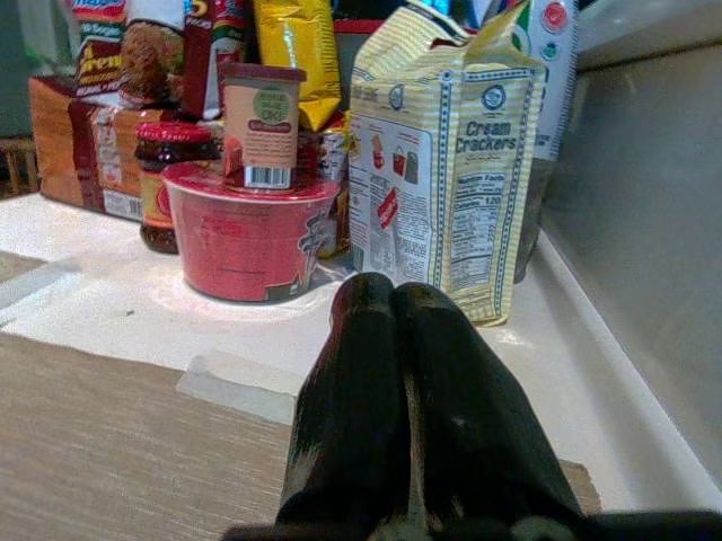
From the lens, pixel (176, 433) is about 21 centimetres away.
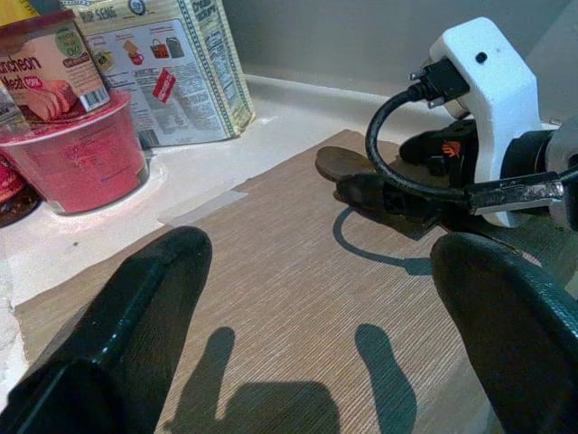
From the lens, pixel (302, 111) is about 46 centimetres away.
